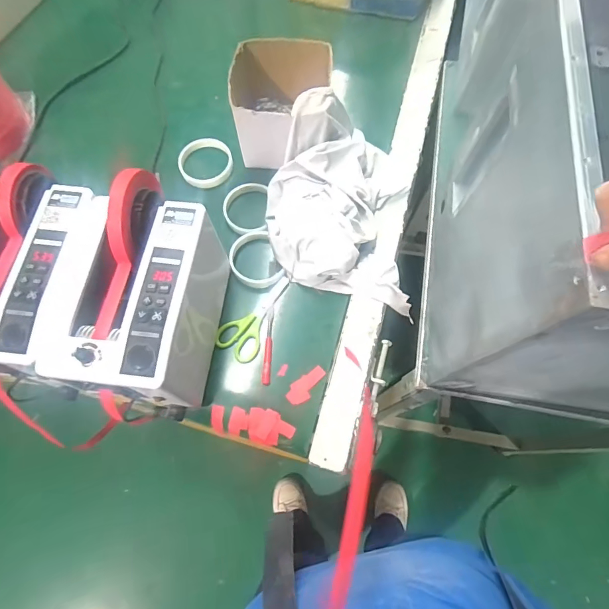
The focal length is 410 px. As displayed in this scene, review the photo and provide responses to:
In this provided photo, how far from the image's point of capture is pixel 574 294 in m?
0.257

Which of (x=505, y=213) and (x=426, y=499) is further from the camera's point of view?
(x=426, y=499)

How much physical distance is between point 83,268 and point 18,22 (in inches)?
26.86

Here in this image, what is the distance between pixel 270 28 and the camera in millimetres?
791

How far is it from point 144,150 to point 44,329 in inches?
14.66

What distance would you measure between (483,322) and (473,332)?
2.6cm

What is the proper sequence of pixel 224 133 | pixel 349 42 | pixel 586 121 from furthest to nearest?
pixel 349 42
pixel 224 133
pixel 586 121

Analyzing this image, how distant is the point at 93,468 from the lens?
5.824ft

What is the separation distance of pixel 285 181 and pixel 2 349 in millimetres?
395

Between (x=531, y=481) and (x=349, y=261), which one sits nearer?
(x=349, y=261)

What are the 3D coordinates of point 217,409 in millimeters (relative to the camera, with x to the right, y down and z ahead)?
(-112, 135, 522)

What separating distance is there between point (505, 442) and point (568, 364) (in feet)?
2.672

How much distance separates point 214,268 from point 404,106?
0.429 m

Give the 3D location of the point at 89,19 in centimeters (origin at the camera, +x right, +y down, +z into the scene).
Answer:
(-41.2, -54.7, 77.8)

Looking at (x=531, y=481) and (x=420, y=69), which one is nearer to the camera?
(x=420, y=69)

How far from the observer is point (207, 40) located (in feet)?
2.518

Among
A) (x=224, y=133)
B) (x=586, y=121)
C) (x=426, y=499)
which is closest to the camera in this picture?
(x=586, y=121)

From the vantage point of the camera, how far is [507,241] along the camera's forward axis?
0.360m

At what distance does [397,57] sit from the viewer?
0.822 m

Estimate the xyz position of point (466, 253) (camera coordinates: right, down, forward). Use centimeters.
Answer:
(18.1, -5.7, 45.3)

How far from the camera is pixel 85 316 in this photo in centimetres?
42.4

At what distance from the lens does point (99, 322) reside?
42.8 centimetres

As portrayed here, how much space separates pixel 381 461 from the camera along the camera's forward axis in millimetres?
1152
